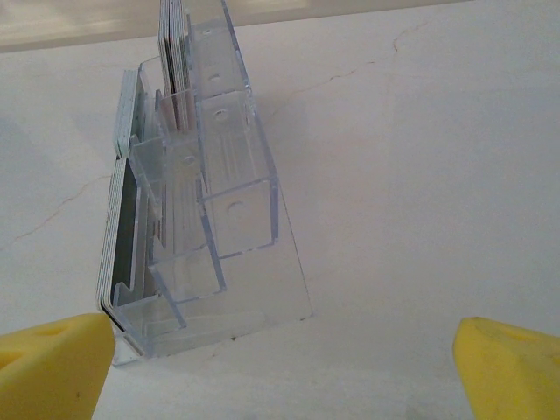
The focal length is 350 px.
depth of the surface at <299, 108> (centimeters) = 26.5
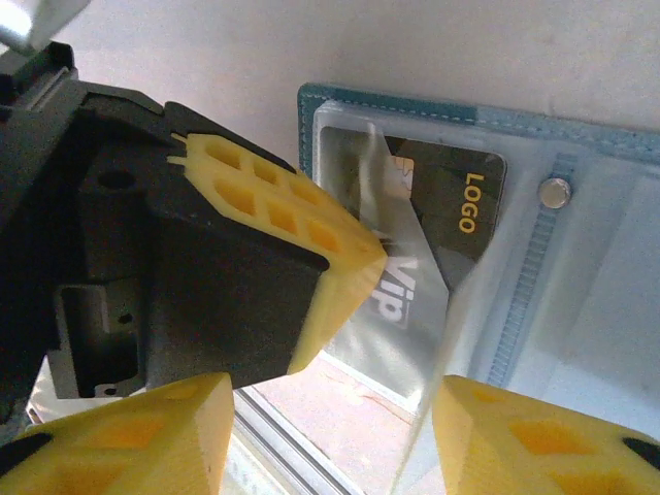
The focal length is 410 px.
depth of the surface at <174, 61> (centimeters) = 17.6
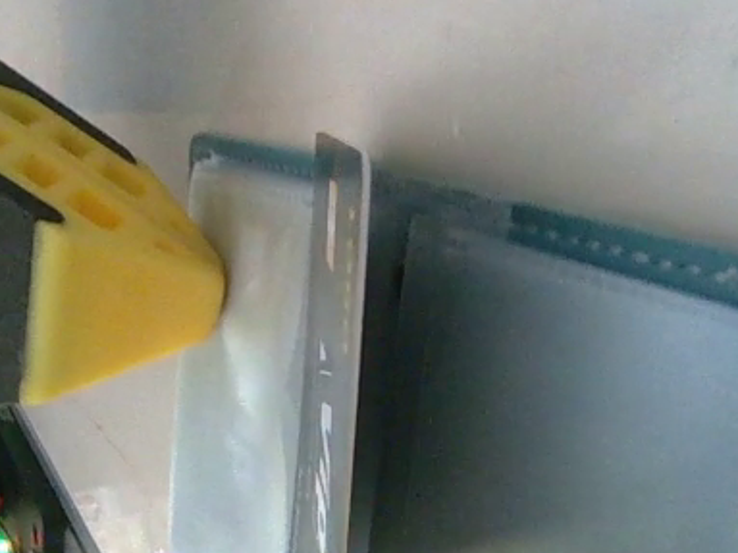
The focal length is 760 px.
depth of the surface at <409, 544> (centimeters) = 11.7
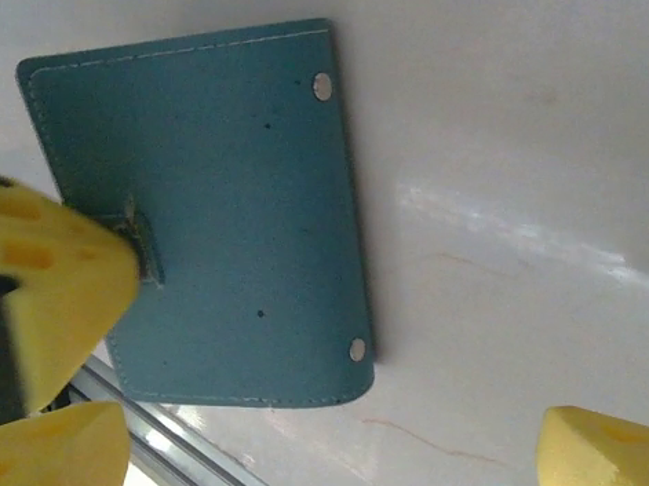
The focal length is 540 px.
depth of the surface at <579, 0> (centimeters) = 10.1
